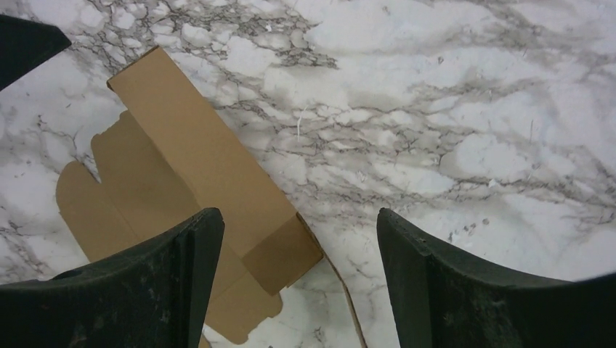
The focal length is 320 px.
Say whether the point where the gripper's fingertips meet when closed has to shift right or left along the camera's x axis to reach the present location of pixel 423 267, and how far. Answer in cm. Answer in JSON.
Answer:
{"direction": "right", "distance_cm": 3.7}

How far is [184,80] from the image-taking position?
0.788 feet

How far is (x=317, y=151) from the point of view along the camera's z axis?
31.5cm

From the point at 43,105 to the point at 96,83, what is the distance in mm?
66

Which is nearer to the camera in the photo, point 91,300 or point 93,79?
point 91,300

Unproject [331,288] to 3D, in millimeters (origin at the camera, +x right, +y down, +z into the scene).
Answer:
(20, 105, 292)

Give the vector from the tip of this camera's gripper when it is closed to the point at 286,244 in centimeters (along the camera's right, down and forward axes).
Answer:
(-1.0, 2.8, 6.4)

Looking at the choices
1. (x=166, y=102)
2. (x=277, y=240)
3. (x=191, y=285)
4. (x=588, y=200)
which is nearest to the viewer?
(x=191, y=285)

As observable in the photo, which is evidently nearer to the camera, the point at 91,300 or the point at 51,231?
the point at 91,300

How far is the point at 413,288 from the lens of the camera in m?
0.096

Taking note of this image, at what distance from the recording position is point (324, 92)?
32.5 centimetres

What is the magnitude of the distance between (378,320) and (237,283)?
13.6 cm

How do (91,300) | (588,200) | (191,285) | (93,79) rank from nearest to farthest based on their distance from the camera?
(91,300) < (191,285) < (588,200) < (93,79)

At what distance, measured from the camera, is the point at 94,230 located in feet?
1.059

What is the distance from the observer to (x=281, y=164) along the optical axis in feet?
1.038

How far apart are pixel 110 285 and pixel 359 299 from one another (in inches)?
10.03

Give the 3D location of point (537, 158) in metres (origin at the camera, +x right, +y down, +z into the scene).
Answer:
(0.214, -0.017, 0.294)

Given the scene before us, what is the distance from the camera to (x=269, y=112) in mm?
327

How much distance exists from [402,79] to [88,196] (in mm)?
350

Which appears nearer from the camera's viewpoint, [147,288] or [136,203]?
[147,288]

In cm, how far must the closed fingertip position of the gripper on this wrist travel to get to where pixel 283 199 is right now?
6.6

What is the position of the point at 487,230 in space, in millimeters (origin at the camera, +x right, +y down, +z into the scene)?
(163, 50, 288)

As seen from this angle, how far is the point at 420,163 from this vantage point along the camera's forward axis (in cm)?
30.4

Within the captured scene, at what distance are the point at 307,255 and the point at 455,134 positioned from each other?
19.2 cm

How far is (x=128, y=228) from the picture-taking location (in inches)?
12.59

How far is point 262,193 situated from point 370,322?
0.164 m

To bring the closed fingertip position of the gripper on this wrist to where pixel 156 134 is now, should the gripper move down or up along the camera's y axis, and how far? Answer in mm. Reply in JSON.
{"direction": "up", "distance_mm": 49}
